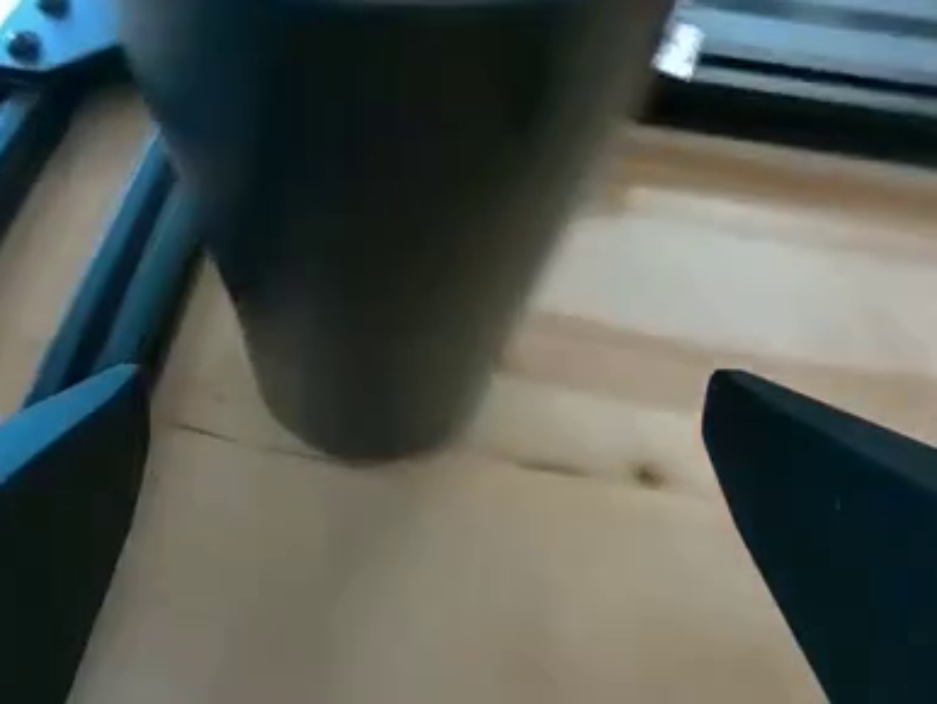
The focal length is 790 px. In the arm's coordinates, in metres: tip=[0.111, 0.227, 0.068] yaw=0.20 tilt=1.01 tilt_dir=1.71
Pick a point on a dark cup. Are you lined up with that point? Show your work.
Dark cup: pixel (389, 120)
Going straight down, the gripper lands at: (387, 573)
Offset right in the image ~ -0.012 m
Offset up in the image ~ 0.011 m
Image right, in the arm's axes = (cos(yaw), sin(yaw)) = (cos(0.20), sin(0.20)) = (0.980, 0.199)
Image up, in the arm's axes = (-sin(yaw), cos(yaw)) = (-0.199, 0.980)
Move = offset right * image right + offset up * image up = -0.012 * (0.980, 0.199) + 0.011 * (-0.199, 0.980) = (-0.014, 0.008) m
New position = tip + move = (0.111, 0.227) + (-0.014, 0.008) = (0.097, 0.235) m
Length of the move = sqrt((-0.014)**2 + 0.008**2) = 0.016 m
Lined up (within 0.02 m)? 0.016 < 0.02, so yes
